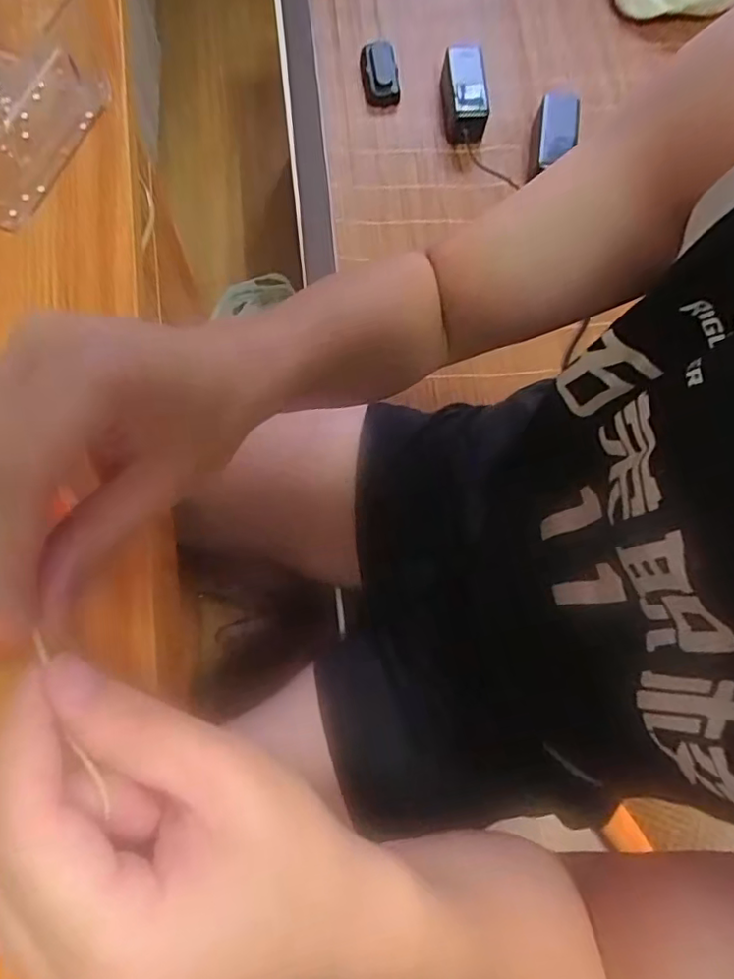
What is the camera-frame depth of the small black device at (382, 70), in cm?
85.7
